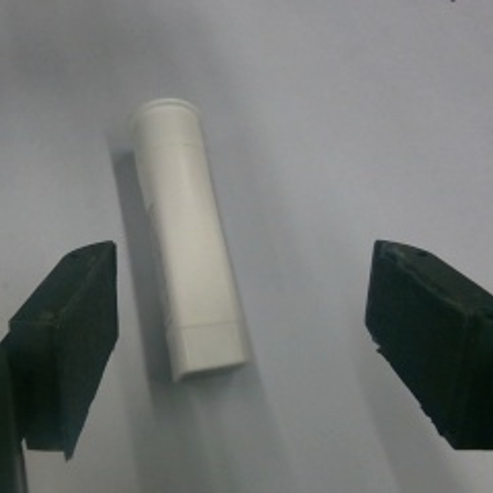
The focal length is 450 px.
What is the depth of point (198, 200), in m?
0.139
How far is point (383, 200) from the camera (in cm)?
18.1
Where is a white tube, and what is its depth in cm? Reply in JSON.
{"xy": [208, 344], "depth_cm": 12.1}
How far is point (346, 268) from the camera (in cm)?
16.3
